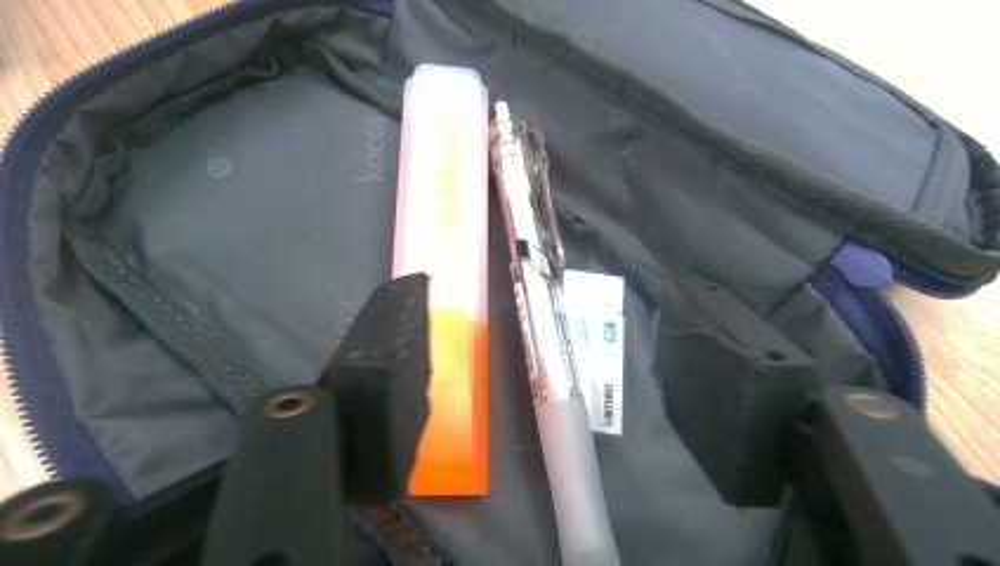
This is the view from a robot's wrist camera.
The small white label at <593, 288> less wide than 0.03 m?
Yes
What is the true length of the small white label at <593, 288>, not its size in pixels? A rough figure will do.
It comes to about 0.04 m.
